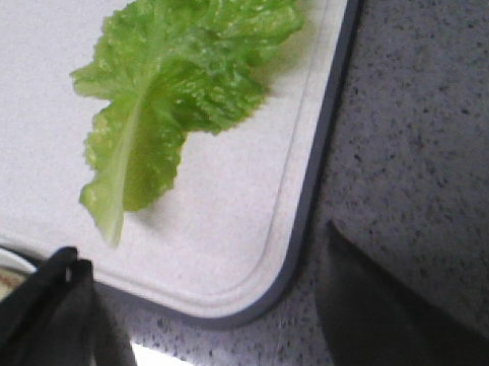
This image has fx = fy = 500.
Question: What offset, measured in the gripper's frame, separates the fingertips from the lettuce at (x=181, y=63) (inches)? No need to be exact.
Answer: Left 0 inches, up 1 inch, forward 6 inches

